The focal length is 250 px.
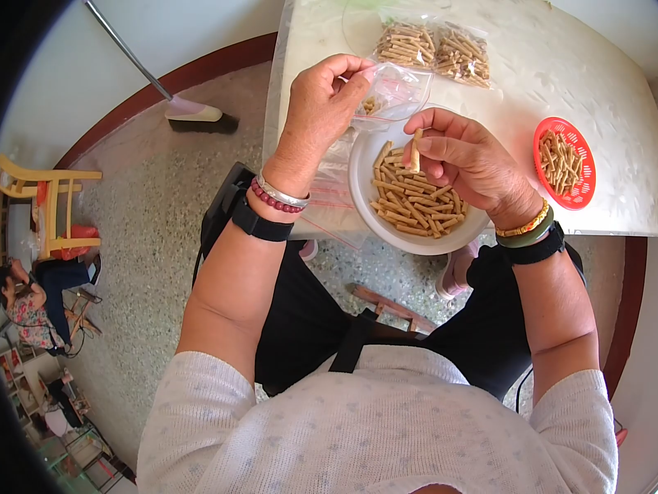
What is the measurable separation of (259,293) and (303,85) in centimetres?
21.6

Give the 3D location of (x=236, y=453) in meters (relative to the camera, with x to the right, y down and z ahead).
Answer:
(-0.072, 0.142, 0.125)

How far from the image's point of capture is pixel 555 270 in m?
0.177

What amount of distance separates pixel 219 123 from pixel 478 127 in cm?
88.0

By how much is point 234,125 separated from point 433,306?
38.00 inches

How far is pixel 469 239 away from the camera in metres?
0.278

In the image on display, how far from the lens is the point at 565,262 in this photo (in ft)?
0.574

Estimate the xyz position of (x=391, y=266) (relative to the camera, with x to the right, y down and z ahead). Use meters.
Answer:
(0.199, 0.062, 0.790)

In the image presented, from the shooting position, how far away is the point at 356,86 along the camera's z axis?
0.194 m

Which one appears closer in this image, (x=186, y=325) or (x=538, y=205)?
(x=538, y=205)

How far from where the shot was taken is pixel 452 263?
2.275 ft

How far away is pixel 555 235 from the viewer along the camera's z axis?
0.570 ft

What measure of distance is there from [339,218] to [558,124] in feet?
1.406

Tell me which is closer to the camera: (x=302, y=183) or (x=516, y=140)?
(x=302, y=183)

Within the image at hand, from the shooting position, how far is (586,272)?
2.242 feet

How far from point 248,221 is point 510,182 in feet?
0.794

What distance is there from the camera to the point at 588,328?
16.2 cm

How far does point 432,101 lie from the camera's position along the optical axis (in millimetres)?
334

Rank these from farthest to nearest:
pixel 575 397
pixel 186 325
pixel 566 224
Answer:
pixel 566 224, pixel 186 325, pixel 575 397

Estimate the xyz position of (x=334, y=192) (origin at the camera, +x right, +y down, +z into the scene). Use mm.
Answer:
(7, -80, 365)

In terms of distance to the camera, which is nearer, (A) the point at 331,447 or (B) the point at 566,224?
(A) the point at 331,447

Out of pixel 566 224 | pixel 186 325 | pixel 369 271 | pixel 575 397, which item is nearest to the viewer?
pixel 575 397

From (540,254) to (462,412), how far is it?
177mm
